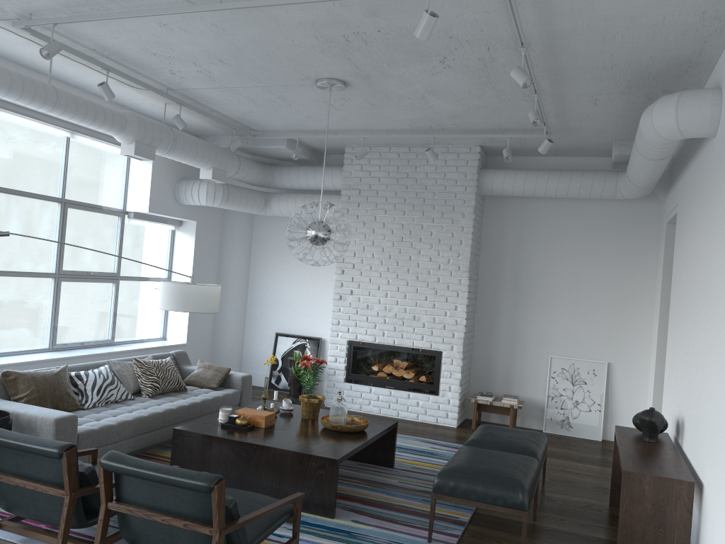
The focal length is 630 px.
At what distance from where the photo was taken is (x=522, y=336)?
24.6 ft

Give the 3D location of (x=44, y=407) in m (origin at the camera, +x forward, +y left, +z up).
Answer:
(4.64, 2.35, -1.00)

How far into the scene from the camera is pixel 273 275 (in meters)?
8.66

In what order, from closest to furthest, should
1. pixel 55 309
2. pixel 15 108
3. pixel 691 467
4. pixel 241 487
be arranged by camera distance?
pixel 691 467 → pixel 241 487 → pixel 15 108 → pixel 55 309

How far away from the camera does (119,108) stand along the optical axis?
665cm

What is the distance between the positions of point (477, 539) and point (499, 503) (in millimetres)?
438

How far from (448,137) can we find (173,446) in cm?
404

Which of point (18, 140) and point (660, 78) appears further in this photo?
point (18, 140)

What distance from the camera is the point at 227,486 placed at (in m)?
4.41

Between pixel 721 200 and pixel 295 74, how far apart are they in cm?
325

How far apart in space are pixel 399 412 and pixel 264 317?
246 cm

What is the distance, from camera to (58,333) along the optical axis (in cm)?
2411

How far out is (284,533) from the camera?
3.84 metres

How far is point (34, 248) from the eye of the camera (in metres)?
22.7

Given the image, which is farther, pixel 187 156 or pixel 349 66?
pixel 187 156

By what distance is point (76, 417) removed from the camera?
4.24 meters

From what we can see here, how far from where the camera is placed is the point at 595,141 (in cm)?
654

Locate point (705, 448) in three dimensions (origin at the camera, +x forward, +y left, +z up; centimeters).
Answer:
(356, -194, -100)

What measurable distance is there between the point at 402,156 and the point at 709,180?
389cm

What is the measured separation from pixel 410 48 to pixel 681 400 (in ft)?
10.5

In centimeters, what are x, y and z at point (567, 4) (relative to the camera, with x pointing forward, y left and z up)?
(351, -115, 149)

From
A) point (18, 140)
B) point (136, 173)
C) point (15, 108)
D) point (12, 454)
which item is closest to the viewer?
point (12, 454)
